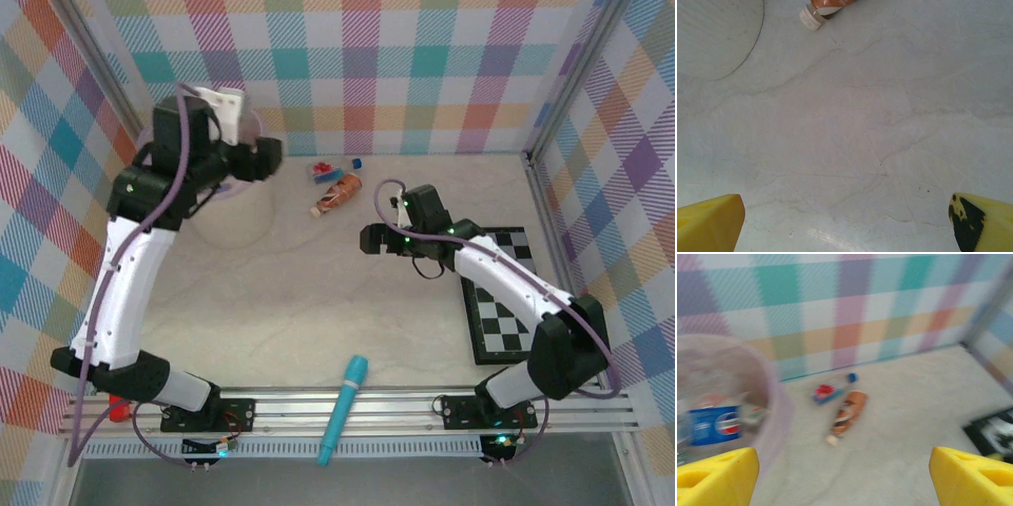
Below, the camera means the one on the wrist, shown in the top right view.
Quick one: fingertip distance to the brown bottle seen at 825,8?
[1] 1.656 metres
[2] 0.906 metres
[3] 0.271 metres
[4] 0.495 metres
3

